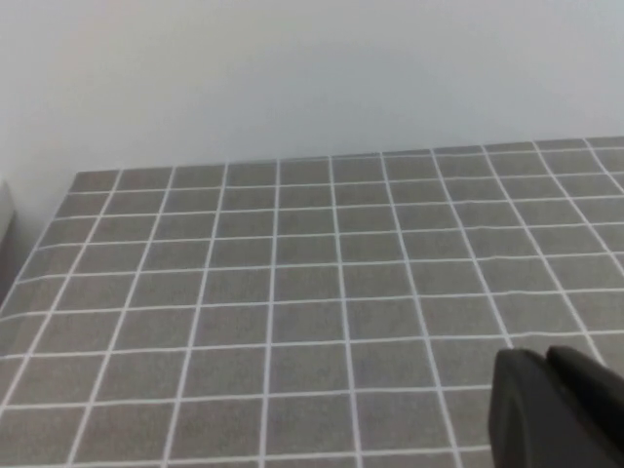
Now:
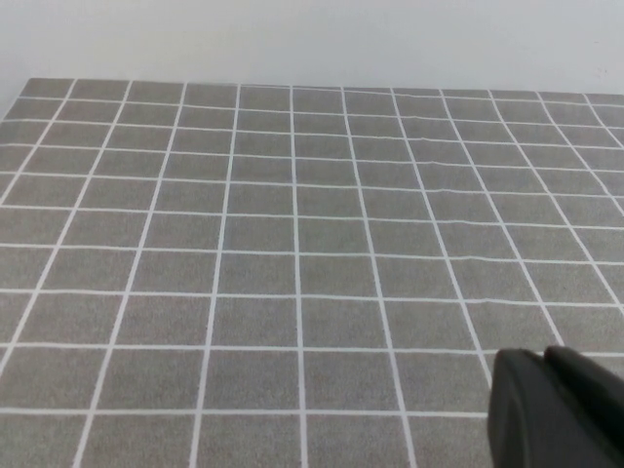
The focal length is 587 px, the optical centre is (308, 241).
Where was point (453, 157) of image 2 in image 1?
[504, 219]
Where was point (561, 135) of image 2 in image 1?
[614, 183]
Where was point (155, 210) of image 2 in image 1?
[203, 303]
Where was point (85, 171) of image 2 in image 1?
[134, 266]
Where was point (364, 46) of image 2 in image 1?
[400, 111]
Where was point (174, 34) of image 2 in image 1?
[212, 119]
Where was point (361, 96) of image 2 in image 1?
[401, 160]
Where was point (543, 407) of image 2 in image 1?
on the gripper
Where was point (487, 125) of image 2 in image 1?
[536, 180]
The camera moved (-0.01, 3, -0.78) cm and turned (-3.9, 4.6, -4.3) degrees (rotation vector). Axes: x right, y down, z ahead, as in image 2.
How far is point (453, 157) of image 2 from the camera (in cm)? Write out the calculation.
Match in image 1: (504, 219)
Lens distortion: small
Corrected for the turn = (504, 219) rotated by (3.9, -4.6, 4.3) degrees = (456, 193)
Shift in y = 193 - 157 = 36 px
Pixels from centre = 193 - 241 = -48 px
Depth = (focal length * move down - pixels from centre * move ahead) / shift = (587 * 3 - (-48) * (-0.78)) / 36 = (1761 - 37.44) / 36 = 1723.56 / 36 = 47.9 cm
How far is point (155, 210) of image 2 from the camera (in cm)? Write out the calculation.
Match in image 1: (203, 303)
Lens distortion: small
Corrected for the turn = (203, 303) rotated by (3.9, -4.6, 4.3) degrees = (151, 254)
Shift in y = 254 - 210 = 44 px
Pixels from centre = 254 - 241 = 13 px
Depth = (focal length * move down - pixels from centre * move ahead) / shift = (587 * 3 - 13 * (-0.78)) / 44 = (1761 - (-10.14)) / 44 = 1771.14 / 44 = 40.3 cm
